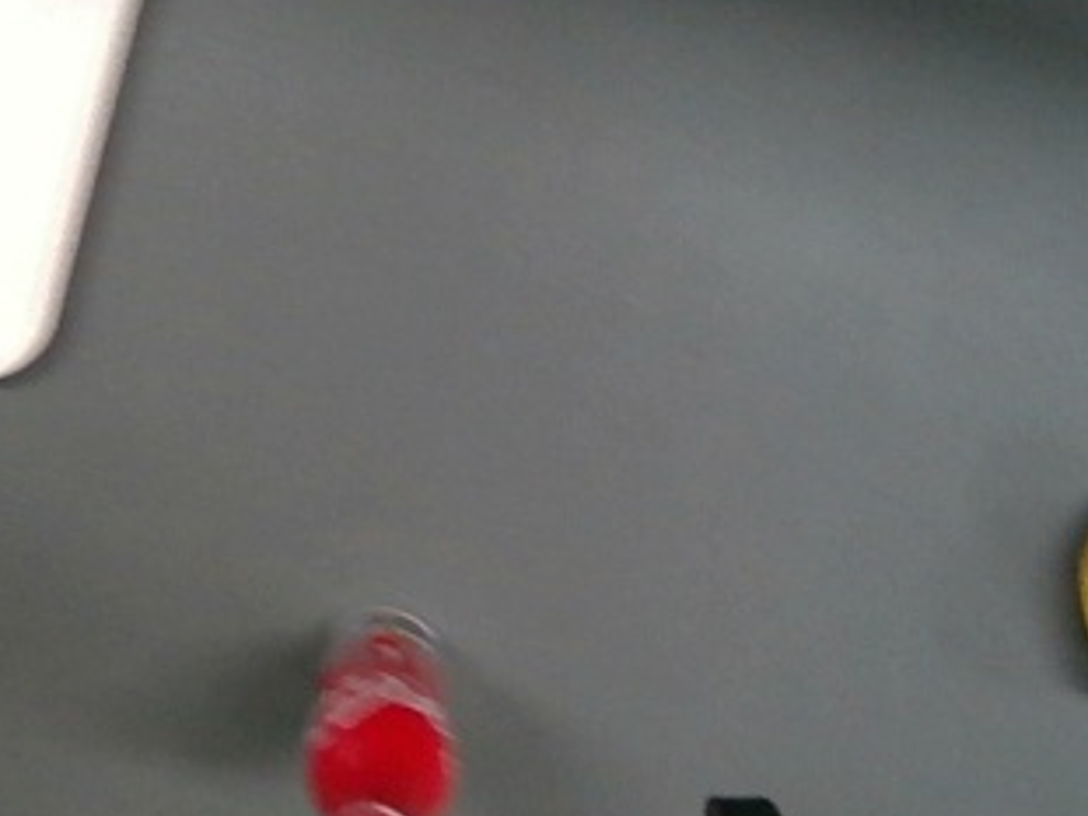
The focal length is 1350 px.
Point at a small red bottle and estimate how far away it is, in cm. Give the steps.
Pixel: (379, 737)
Endpoints: (308, 780), (453, 756)
Size in pixels = sqrt((453 - 308)**2 + (780 - 756)**2) = 147 px
Real size ~ 5.3 cm
Distance from the camera = focal length * real size / size in pixels = 1350 * 5.3 / 147 = 48.7 cm
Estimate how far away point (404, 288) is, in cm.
57.5
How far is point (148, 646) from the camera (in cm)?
59.3
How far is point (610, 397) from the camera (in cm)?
58.0
